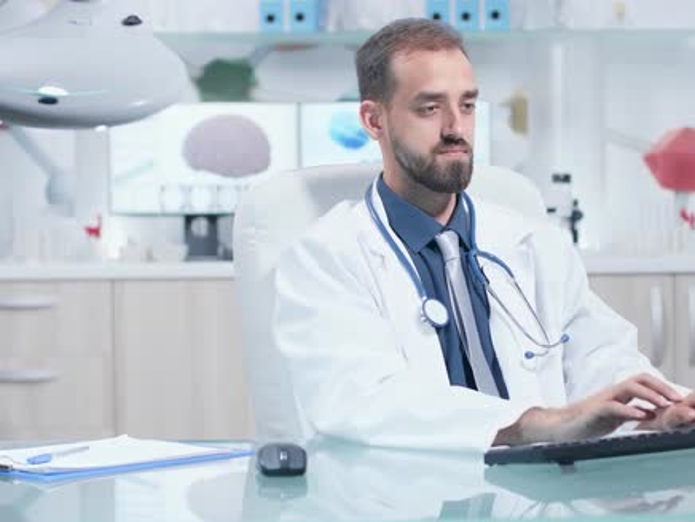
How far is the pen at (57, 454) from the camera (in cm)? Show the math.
Edge pixels: (25, 462), (88, 446)
Physical size across the view ~ 8.1 cm
Size in the image = sqrt((88 - 25)**2 + (462 - 446)**2) = 65 px
Focal length ~ 2160 px
Distance from the camera = focal length * physical size / size in the image = 2160 * 8.1 / 65 = 269.2 cm
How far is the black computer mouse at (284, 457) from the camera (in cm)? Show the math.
Edge pixels: (256, 459), (307, 459)
Physical size across the view ~ 6.0 cm
Size in the image = 307 - 256 = 51 px
Distance from the camera = focal length * physical size / size in the image = 2160 * 6.0 / 51 = 254.1 cm
